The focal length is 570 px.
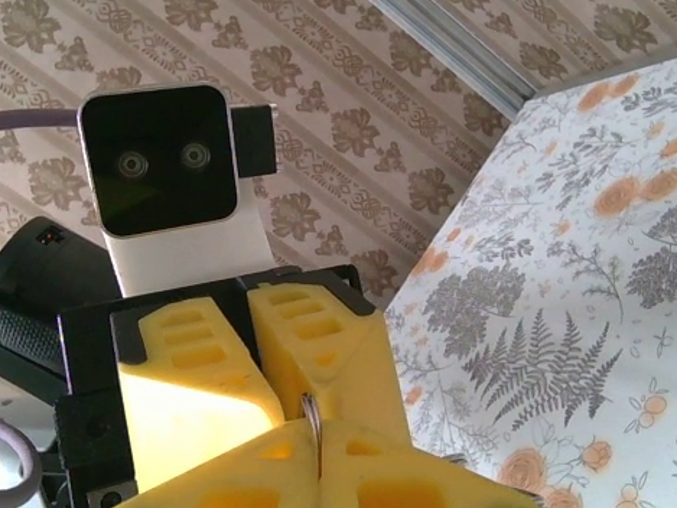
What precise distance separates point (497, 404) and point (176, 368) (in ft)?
1.238

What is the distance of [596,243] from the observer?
0.457m

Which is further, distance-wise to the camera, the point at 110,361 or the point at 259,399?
the point at 110,361

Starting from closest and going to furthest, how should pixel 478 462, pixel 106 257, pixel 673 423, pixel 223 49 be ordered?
1. pixel 106 257
2. pixel 673 423
3. pixel 478 462
4. pixel 223 49

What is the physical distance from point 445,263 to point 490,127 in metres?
0.269

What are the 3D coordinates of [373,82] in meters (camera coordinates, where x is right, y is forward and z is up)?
(0.047, 0.773, 0.236)

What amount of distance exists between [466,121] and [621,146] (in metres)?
0.328

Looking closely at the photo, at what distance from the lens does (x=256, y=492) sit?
7.2cm

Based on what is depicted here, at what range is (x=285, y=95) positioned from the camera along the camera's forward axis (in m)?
0.746

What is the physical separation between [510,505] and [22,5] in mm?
788

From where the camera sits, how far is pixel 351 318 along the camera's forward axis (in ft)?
0.425

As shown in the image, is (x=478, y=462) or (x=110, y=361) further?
(x=478, y=462)

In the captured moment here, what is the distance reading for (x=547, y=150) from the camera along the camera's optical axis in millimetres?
619

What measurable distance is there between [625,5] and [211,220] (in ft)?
1.828

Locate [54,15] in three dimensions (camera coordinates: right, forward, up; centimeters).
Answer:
(-35.1, 66.4, 29.5)

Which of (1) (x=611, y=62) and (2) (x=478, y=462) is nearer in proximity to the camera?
(2) (x=478, y=462)

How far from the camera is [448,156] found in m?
0.811

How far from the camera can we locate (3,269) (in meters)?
0.217

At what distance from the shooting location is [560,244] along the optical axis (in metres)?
0.497

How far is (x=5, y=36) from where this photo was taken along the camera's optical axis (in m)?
0.653

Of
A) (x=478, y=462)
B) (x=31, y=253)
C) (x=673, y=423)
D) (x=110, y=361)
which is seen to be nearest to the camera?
(x=110, y=361)

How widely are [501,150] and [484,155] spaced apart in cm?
10.5

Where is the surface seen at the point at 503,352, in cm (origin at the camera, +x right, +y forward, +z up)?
(13.5, 47.5, -8.1)
